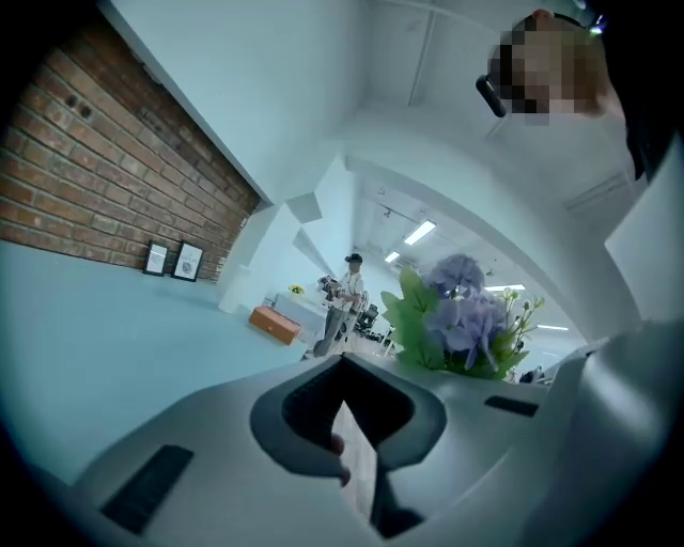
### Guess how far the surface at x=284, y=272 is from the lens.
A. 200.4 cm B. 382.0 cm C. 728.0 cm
A.

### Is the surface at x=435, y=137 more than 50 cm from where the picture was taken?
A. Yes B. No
A.

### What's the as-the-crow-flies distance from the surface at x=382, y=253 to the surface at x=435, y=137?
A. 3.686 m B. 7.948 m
A.

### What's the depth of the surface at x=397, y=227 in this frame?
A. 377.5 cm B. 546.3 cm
A.

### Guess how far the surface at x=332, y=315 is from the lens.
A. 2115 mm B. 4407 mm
A.

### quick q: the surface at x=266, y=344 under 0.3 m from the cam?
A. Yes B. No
B.

